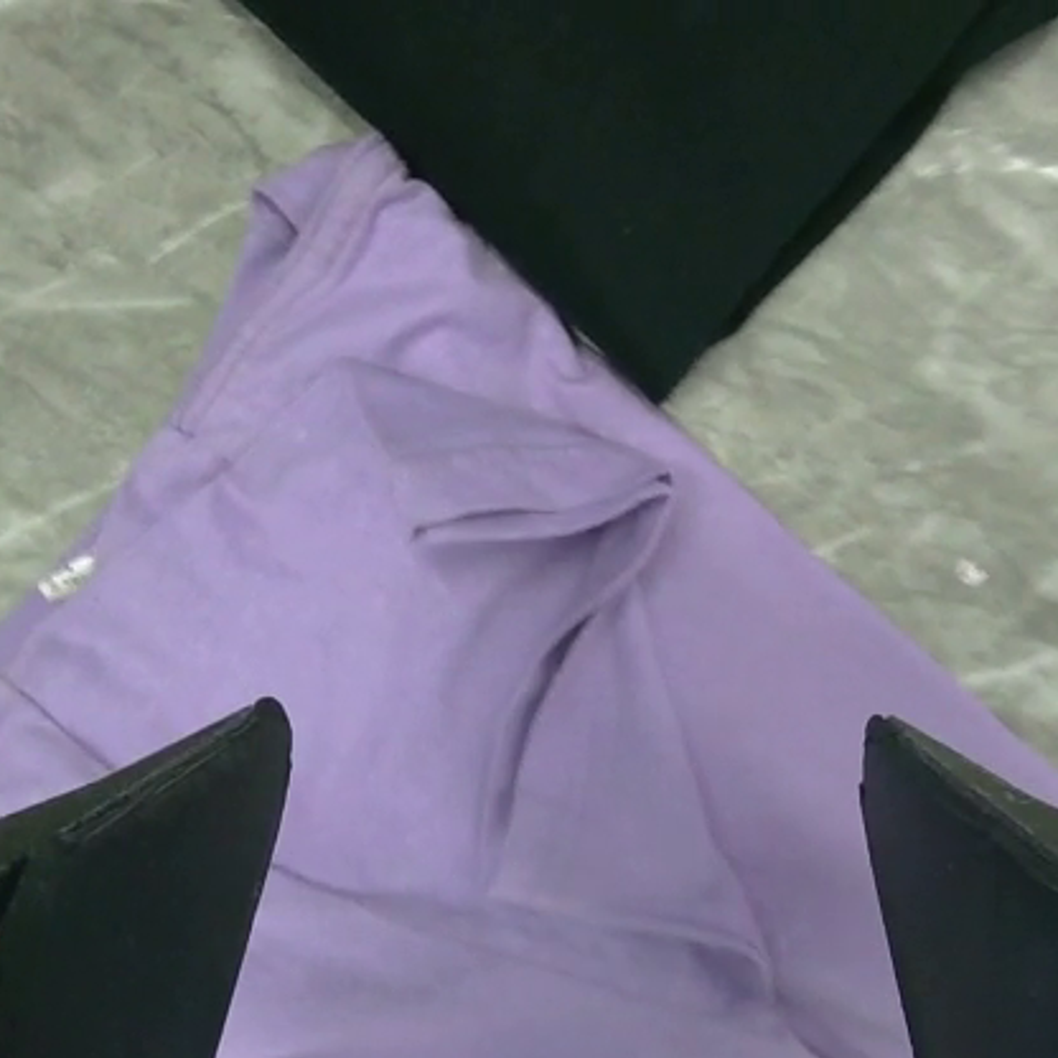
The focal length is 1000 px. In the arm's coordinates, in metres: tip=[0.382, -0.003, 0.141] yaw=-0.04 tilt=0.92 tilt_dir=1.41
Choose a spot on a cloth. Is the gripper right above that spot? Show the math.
Cloth: at (568, 972)
Going straight down, the gripper lands at: (523, 693)
Error right in the image ≈ 0.013 m
Error up in the image ≈ -0.079 m
Image right, in the arm's axes = (cos(yaw), sin(yaw)) = (cos(-0.04), sin(-0.04)) = (0.999, -0.040)
Image up, in the arm's axes = (-sin(yaw), cos(yaw)) = (0.040, 0.999)
Move = error right · image right + error up · image up = 0.013 · (0.999, -0.040) + (-0.079) · (0.040, 0.999) = (0.010, -0.079) m
New position = tip + move = (0.382, -0.003) + (0.010, -0.079) = (0.392, -0.082) m
Length of the move = √(0.010² + (-0.079)²) = 0.080 m
Lined up (within 0.02 m)? 0.080 ≥ 0.02, so no
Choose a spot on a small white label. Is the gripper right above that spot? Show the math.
Small white label: at (64, 583)
Going straight down, the gripper lands at: (523, 693)
Error right in the image ≈ -0.119 m
Error up in the image ≈ 0.028 m
Image right, in the arm's axes = (cos(yaw), sin(yaw)) = (cos(-0.04), sin(-0.04)) = (0.999, -0.040)
Image up, in the arm's axes = (-sin(yaw), cos(yaw)) = (0.040, 0.999)
Move = error right · image right + error up · image up = -0.119 · (0.999, -0.040) + 0.028 · (0.040, 0.999) = (-0.118, 0.033) m
New position = tip + move = (0.382, -0.003) + (-0.118, 0.033) = (0.264, 0.030) m
Length of the move = √((-0.118)² + 0.033²) = 0.123 m
Lined up (within 0.02 m)? 0.123 ≥ 0.02, so no
